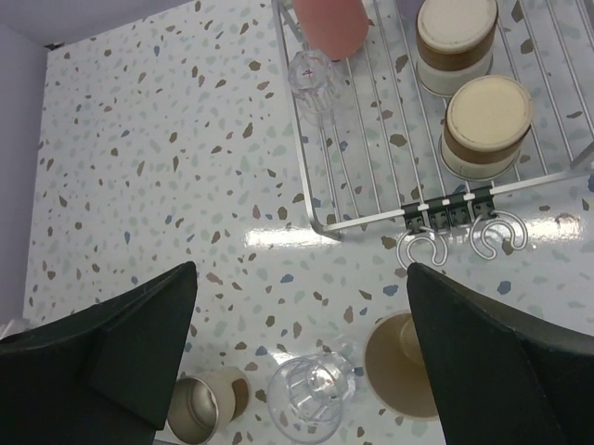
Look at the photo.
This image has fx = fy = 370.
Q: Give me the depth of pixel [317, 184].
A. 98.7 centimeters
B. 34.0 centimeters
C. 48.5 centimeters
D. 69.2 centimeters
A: C
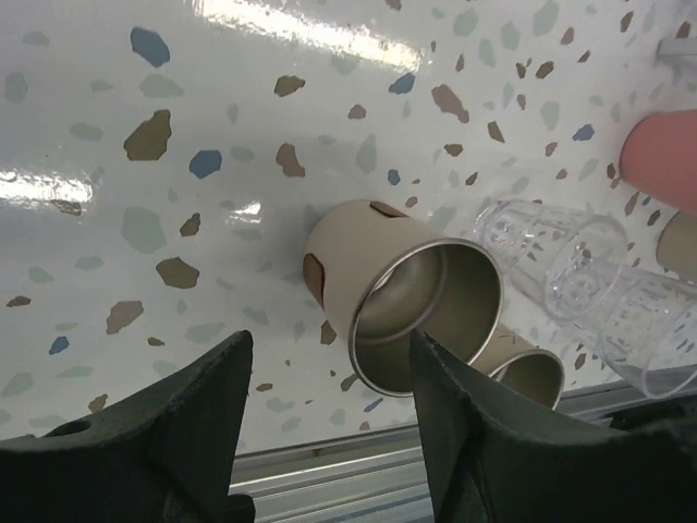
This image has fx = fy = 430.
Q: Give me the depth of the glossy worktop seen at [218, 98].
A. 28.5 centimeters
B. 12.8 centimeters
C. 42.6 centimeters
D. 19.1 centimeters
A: D
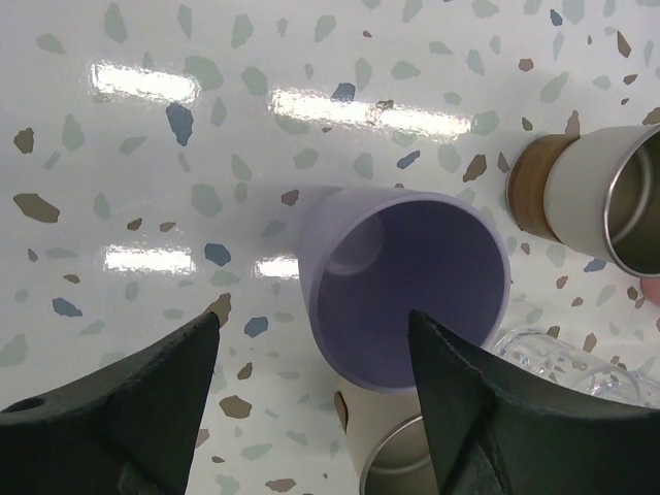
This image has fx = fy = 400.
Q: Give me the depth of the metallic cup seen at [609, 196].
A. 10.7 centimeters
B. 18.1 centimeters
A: B
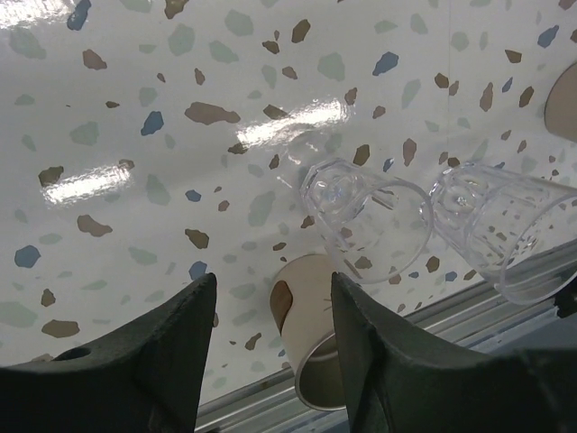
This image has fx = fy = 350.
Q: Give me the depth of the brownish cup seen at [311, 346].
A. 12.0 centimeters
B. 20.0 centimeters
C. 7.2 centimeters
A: B
